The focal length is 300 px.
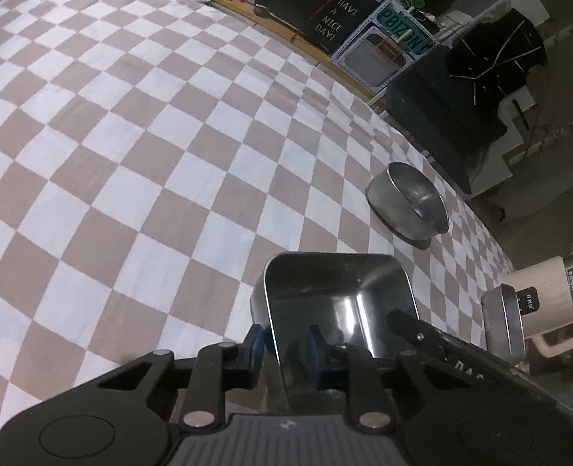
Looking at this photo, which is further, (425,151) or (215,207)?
(425,151)

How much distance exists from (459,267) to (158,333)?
409 mm

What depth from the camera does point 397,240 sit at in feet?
1.054

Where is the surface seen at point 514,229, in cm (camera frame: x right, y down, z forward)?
(220.7, -10.3, 229.2)

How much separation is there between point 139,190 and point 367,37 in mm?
1799

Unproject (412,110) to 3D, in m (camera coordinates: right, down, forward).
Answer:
(0.749, -0.752, 1.579)

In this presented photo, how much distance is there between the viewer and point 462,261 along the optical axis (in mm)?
407

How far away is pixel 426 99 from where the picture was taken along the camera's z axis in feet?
5.172

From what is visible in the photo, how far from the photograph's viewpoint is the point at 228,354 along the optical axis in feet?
0.325

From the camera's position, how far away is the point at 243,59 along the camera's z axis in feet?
1.027

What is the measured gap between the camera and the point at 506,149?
1.660 meters

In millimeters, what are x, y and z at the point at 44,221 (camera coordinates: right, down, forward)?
(-148, -12, 140)

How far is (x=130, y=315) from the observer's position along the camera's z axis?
151mm

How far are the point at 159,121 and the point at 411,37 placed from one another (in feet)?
5.792

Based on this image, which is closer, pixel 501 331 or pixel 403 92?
pixel 501 331

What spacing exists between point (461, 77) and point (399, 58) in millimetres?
392

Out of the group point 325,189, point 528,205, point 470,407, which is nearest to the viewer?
point 470,407

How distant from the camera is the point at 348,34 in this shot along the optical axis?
1.501 m

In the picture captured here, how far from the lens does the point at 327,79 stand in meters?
0.397

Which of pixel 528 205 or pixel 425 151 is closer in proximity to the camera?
pixel 425 151

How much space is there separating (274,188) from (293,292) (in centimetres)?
9.1

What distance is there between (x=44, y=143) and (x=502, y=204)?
325.9 centimetres

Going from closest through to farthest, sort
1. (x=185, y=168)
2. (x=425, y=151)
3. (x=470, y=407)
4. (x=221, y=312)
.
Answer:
1. (x=470, y=407)
2. (x=221, y=312)
3. (x=185, y=168)
4. (x=425, y=151)
